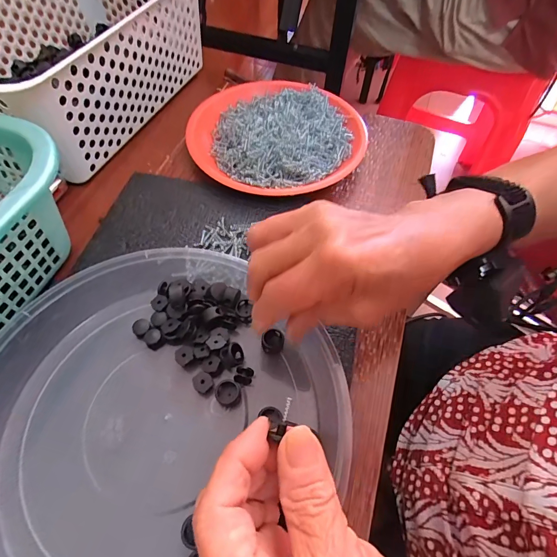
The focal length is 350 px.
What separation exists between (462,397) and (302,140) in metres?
0.29

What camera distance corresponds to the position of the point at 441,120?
3.509 ft

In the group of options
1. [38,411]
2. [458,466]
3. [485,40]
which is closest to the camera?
[38,411]

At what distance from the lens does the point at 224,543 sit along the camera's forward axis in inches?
4.75

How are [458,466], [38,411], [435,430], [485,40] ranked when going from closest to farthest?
[38,411]
[458,466]
[435,430]
[485,40]

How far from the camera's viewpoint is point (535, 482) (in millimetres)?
207

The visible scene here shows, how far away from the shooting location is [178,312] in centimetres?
26.9

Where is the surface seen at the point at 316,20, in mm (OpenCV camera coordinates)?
(86, -577, 772)

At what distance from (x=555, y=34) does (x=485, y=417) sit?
2.207ft

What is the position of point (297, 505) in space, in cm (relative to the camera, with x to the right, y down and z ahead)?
(0.8, 9.2, 14.0)

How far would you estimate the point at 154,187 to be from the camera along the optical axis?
356mm

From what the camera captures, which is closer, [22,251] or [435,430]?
[22,251]

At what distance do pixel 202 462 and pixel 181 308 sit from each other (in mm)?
110

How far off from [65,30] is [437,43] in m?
0.61

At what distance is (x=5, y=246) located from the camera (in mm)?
232

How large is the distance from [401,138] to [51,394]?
0.44 metres

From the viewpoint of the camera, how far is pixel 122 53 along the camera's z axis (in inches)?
13.12

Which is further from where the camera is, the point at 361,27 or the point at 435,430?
the point at 361,27

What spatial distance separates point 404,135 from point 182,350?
36.6 centimetres

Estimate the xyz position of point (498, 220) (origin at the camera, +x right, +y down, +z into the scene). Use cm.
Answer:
(13.5, -3.5, 21.1)

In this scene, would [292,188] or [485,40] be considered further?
[485,40]

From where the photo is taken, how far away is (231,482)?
0.14 meters

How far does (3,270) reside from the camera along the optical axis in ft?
0.78
